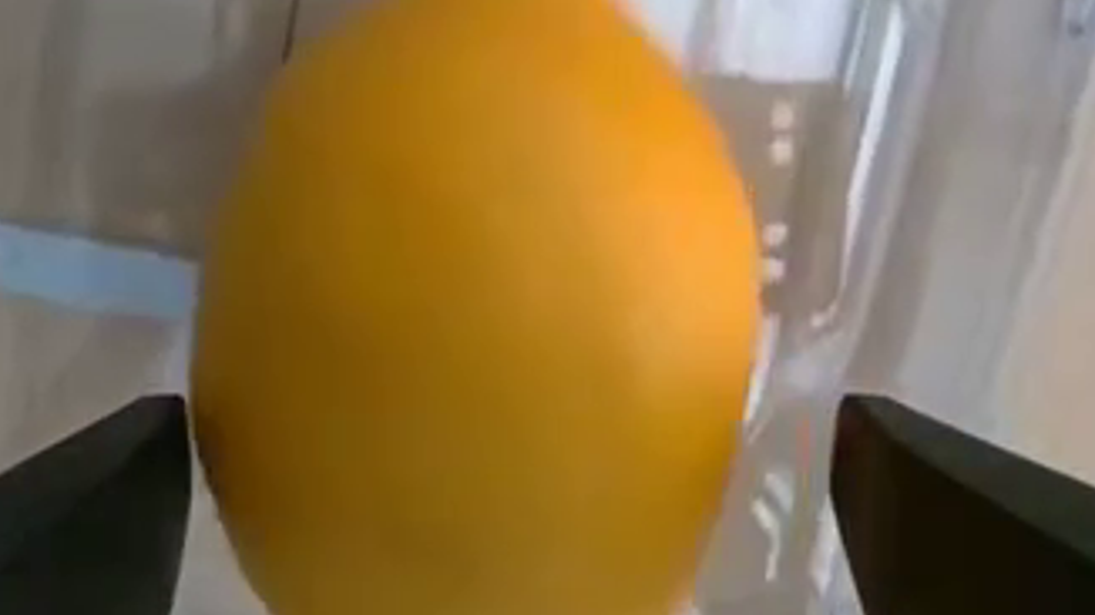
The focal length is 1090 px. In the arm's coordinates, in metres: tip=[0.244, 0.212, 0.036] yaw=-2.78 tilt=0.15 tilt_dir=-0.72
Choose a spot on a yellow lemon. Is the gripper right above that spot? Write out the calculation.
Yellow lemon: at (478, 317)
Going straight down, the gripper lands at: (522, 451)
Gap right in the image ~ -0.004 m
Gap up in the image ~ 0.017 m
Image right, in the arm's axes = (cos(yaw), sin(yaw)) = (cos(-2.78), sin(-2.78)) = (-0.935, -0.354)
Image up, in the arm's axes = (-sin(yaw), cos(yaw)) = (0.354, -0.935)
Move = gap right * image right + gap up * image up = -0.004 * (-0.935, -0.354) + 0.017 * (0.354, -0.935) = (0.010, -0.014) m
Target = tip + move = (0.244, 0.212) + (0.010, -0.014) = (0.254, 0.198) m
Distance to move = sqrt(0.010**2 + (-0.014)**2) = 0.017 m
Lined up (within 0.02 m)? 0.017 < 0.02, so yes
